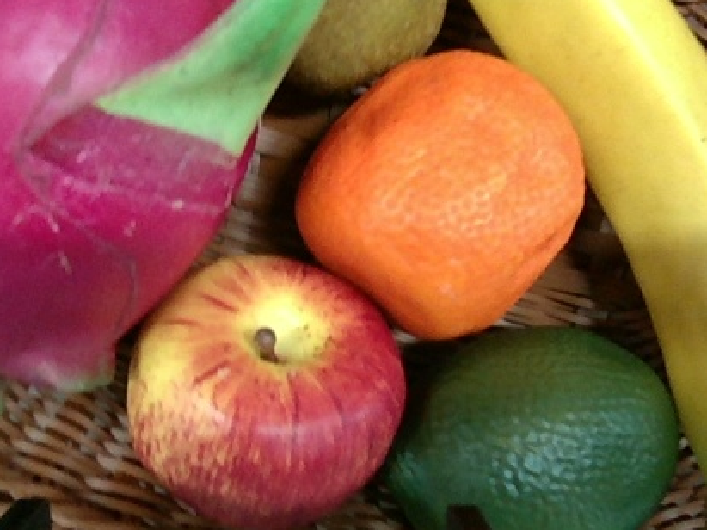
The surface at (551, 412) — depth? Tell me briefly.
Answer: The surface at (551, 412) has a depth from the camera of 17.3 centimeters.
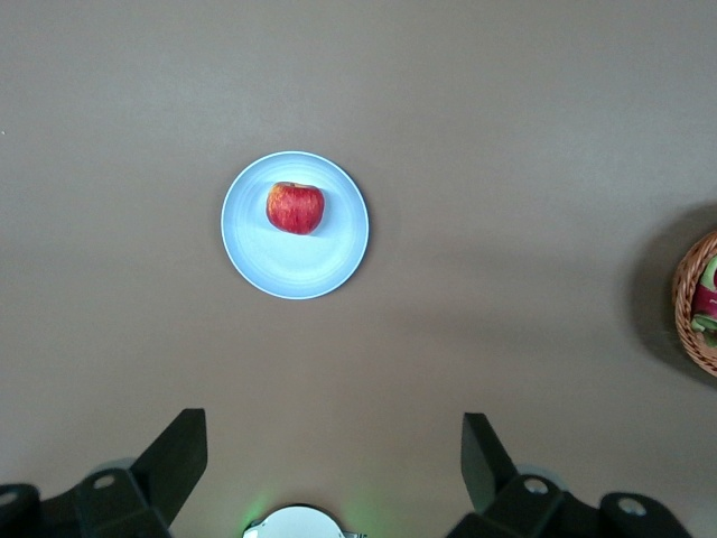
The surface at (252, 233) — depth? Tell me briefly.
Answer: The surface at (252, 233) has a depth from the camera of 60.3 centimeters.
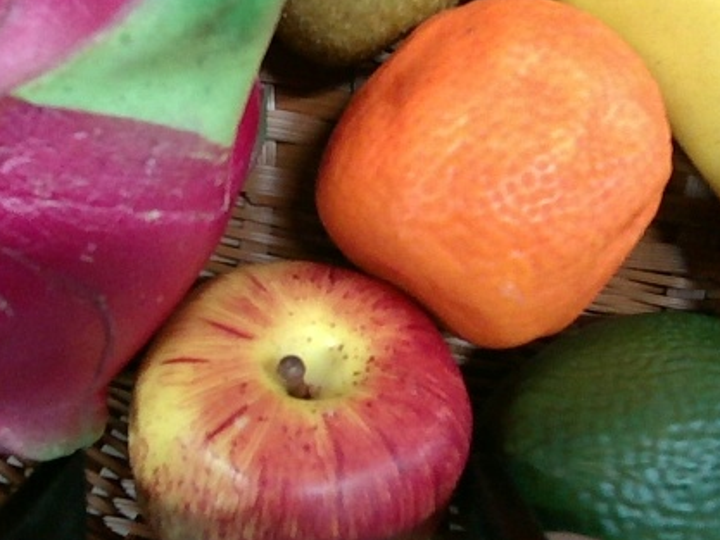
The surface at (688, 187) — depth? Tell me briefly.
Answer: The surface at (688, 187) has a depth from the camera of 18.4 centimeters.
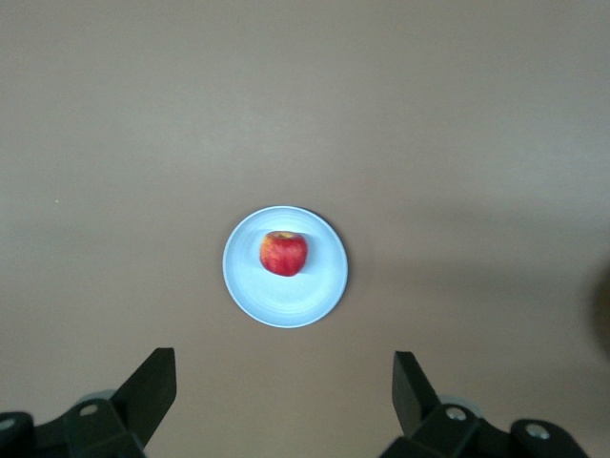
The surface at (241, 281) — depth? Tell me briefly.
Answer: The surface at (241, 281) has a depth from the camera of 61.5 centimeters.
